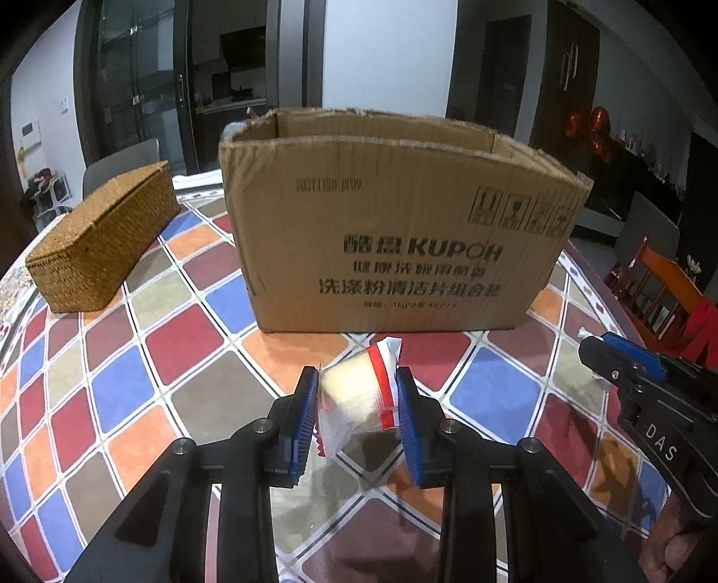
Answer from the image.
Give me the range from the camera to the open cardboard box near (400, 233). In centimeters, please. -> 15.1cm from the camera.
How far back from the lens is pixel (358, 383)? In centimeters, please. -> Estimated at 10.6cm.
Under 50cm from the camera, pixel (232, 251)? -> yes
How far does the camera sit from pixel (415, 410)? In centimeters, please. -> Estimated at 8.1cm.
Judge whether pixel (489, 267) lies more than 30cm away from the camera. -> no
